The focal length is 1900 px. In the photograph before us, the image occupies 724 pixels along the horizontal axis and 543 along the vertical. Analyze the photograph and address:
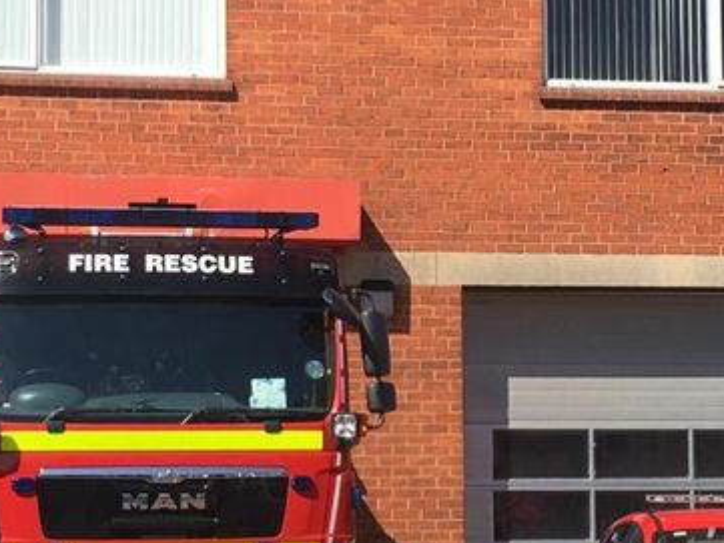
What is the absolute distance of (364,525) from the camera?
14.7m

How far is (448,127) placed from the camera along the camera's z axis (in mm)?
15195

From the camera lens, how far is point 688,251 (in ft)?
50.4

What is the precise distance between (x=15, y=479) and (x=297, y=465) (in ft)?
5.17

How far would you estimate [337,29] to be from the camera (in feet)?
49.7

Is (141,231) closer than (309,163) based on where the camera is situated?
Yes

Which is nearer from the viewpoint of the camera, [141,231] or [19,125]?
[141,231]

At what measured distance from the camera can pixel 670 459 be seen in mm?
15584

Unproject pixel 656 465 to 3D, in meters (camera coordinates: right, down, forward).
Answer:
(2.42, 1.60, 15.56)

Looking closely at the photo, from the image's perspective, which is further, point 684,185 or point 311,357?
point 684,185

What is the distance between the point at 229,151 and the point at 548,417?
3368mm

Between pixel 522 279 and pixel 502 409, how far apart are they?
109 cm

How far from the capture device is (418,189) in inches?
595

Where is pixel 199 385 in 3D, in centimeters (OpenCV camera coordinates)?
(-92, 65, 1080)

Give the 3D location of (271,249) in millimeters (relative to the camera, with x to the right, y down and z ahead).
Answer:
(-533, -130, 11247)

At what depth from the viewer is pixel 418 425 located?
14.9m

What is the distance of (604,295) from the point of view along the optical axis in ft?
50.8

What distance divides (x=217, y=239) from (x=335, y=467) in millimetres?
1530

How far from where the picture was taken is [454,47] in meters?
15.3

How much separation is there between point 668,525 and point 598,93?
4646 millimetres

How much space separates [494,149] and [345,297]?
171 inches
